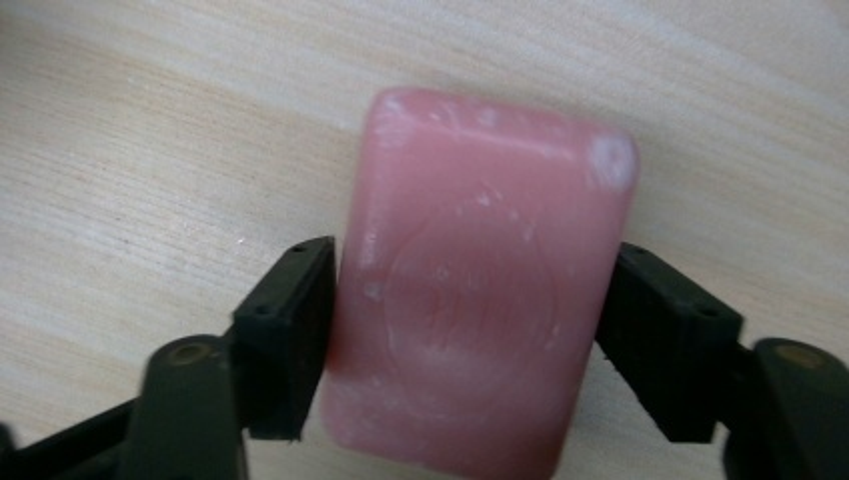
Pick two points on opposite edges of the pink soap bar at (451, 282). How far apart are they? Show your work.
True size ≈ 4.7 cm
Opposite edges: (344, 261), (599, 312)
Size in the image = √((599 - 344)² + (312 - 261)²) = 260 px
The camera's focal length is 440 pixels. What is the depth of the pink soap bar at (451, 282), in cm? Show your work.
Depth = focal length · true size / size in the image = 440 · 4.7 / 260 = 8.0 cm
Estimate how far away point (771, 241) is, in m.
0.107
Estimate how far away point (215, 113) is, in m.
0.112
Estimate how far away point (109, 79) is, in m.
0.113
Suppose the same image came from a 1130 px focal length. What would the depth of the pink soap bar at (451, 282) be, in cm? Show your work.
Depth = focal length · true size / size in the image = 1130 · 4.7 / 260 = 20.4 cm
